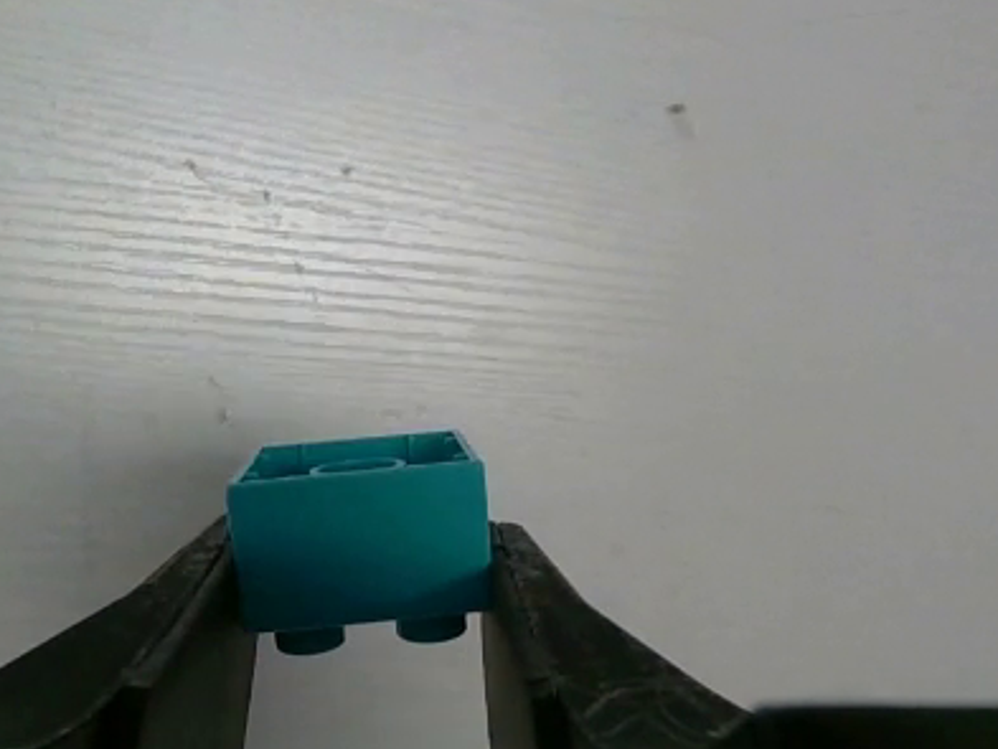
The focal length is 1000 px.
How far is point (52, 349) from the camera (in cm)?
23.8
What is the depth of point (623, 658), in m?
0.091
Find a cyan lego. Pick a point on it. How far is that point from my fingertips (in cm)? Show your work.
Where the fingertips would meet: at (371, 546), depth ≈ 14.9 cm
Cyan lego: at (356, 534), depth ≈ 12.5 cm
Forward = object depth - fingertip depth = 12.5 - 14.9 = -2.4 cm
Right of the fingertips ≈ -0.1 cm
Down from the fingertips ≈ -0.4 cm
Straight-line distance = √(forward² + right² + down²) = √((-2.4)² + (-0.1)² + (-0.4)²) = 2.4 cm
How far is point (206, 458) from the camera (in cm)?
24.7
